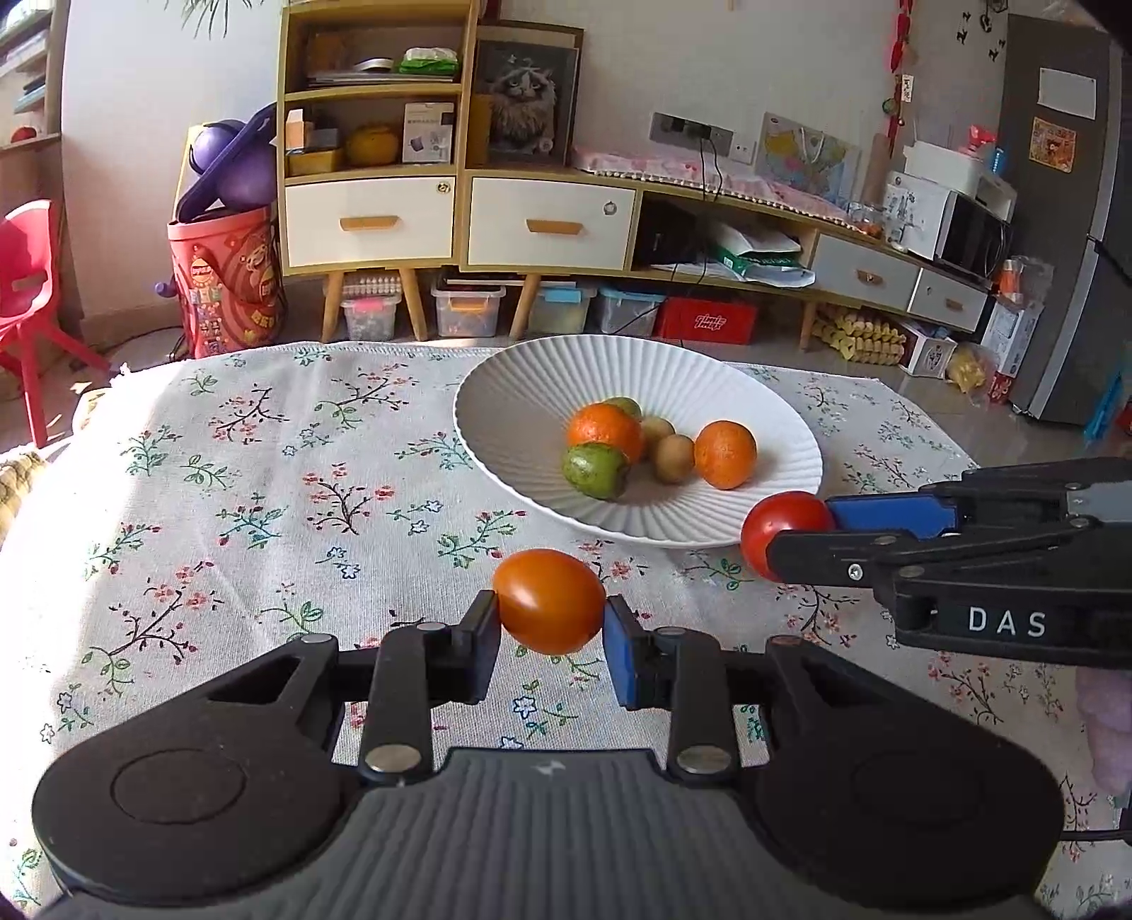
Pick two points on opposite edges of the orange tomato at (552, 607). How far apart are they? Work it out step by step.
Physical size: about 3.2 cm
Edge pixels: (539, 549), (564, 655)
Size in the image = sqrt((564 - 539)^2 + (655 - 549)^2) = 109 px
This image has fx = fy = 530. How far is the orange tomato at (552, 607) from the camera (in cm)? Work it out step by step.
Depth = focal length * physical size / size in the image = 530 * 3.2 / 109 = 15.6 cm
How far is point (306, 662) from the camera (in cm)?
8.3
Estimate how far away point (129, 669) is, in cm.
15.9
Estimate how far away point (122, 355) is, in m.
1.017
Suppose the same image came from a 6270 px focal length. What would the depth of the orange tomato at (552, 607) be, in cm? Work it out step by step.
Depth = focal length * physical size / size in the image = 6270 * 3.2 / 109 = 184.1 cm
